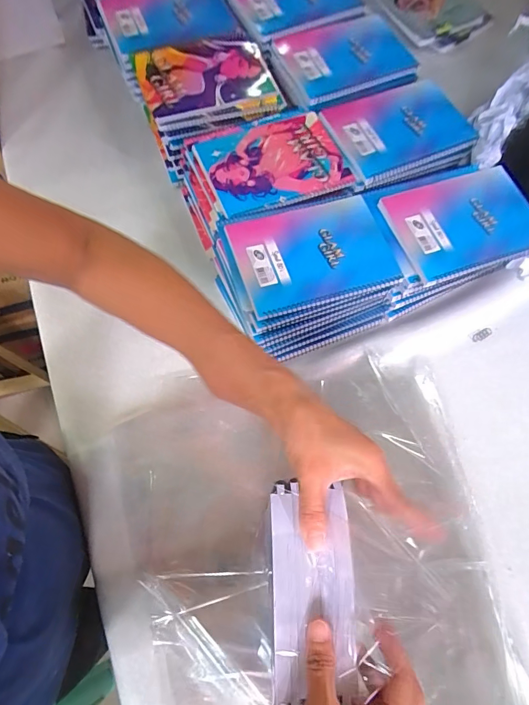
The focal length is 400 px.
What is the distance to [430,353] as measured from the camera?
1.958ft

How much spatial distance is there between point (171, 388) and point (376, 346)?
29.4cm

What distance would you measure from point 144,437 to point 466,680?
0.47 meters

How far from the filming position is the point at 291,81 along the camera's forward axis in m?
0.76

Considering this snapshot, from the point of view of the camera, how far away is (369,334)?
0.60 m

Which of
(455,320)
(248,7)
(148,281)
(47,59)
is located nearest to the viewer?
(148,281)

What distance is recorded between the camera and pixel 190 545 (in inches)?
17.72

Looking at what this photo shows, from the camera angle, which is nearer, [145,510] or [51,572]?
[51,572]

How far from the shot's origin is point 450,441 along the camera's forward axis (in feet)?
1.74

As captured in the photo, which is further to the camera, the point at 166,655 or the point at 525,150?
the point at 525,150

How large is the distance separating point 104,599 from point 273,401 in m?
0.33

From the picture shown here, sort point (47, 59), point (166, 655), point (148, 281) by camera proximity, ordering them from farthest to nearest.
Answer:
point (47, 59)
point (166, 655)
point (148, 281)

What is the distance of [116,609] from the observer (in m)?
0.40

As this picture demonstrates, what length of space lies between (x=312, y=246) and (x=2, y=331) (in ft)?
2.97

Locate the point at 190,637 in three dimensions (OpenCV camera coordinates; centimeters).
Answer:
(-8.4, 32.1, 39.4)

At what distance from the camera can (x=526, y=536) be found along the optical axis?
468 millimetres

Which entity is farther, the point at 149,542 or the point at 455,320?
the point at 455,320

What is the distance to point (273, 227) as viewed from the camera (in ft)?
1.85

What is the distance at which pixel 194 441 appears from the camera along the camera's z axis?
20.02 inches

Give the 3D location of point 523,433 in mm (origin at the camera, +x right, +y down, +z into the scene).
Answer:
(354, 116, 541)

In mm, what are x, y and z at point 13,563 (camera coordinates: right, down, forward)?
(-186, 156, 265)

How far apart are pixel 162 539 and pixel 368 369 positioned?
1.167 feet

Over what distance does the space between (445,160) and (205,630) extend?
743mm
